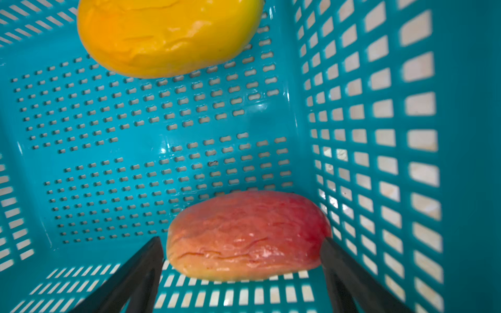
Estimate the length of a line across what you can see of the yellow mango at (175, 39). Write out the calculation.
Real span ~ 10.4 cm
Endpoints: (80, 39), (251, 39)
Apparent span = 251 - 80 = 171 px
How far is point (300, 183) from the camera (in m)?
0.150
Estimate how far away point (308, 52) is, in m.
0.124
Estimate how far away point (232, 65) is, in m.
0.143
